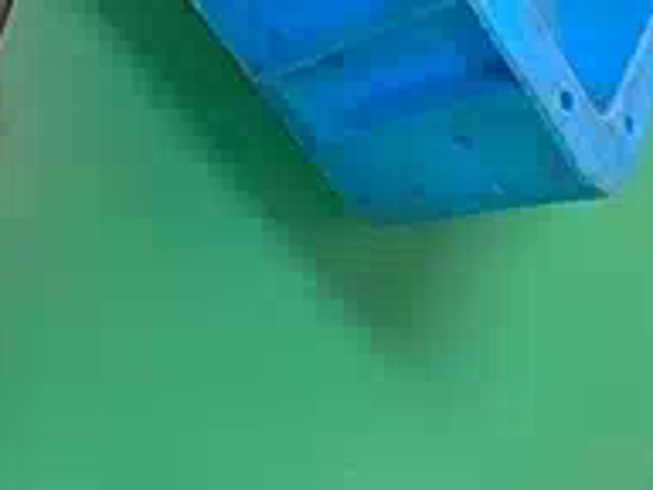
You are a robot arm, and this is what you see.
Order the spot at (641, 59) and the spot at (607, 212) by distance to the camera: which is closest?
The spot at (641, 59).
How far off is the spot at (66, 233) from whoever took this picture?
21.7 centimetres.
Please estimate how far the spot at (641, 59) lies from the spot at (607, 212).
19.8 centimetres.
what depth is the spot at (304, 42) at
24.1 centimetres.
